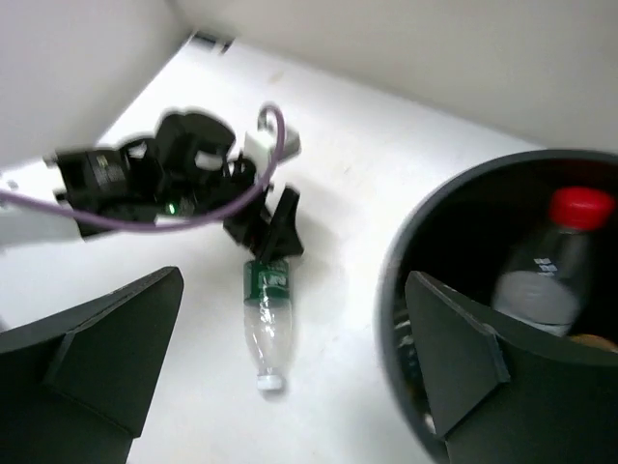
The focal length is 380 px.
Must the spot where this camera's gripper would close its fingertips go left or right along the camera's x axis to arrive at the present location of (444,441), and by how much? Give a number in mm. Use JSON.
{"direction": "right", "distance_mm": 45}

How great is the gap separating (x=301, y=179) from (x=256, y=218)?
18.7cm

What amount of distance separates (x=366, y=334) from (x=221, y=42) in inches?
27.51

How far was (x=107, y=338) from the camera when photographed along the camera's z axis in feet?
0.312

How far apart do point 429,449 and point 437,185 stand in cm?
43.4

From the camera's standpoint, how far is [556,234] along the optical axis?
279 mm

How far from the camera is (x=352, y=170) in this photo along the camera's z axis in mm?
620

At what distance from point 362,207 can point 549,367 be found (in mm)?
535

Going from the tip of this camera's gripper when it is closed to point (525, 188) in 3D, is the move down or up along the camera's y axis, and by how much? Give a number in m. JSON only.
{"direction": "up", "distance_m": 0.055}

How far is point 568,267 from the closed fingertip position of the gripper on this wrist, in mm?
247

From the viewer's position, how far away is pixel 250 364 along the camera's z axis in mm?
530

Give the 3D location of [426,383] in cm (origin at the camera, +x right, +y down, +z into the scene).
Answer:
(3.9, 4.8, 12.4)

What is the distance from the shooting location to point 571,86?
460mm

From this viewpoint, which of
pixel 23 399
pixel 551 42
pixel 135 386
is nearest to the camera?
pixel 23 399

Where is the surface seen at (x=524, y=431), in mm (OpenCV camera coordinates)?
(40, 36, 69)

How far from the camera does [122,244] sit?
669 mm

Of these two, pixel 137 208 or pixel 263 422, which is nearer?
pixel 137 208

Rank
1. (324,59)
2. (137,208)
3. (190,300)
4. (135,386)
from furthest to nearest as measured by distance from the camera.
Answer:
(324,59), (190,300), (137,208), (135,386)

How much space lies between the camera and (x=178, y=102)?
78.2 cm

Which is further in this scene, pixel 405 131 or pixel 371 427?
pixel 405 131

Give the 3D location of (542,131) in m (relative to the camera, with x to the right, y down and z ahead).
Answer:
(0.332, -0.151, 0.534)

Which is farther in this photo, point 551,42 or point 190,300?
point 190,300

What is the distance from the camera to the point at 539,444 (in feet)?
0.220

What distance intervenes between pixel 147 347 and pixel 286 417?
0.424 meters

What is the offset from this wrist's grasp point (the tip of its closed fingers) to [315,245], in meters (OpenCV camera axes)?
(0.015, -0.005, 0.433)

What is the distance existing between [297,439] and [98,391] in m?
0.445

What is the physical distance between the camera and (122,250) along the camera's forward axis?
0.663 metres
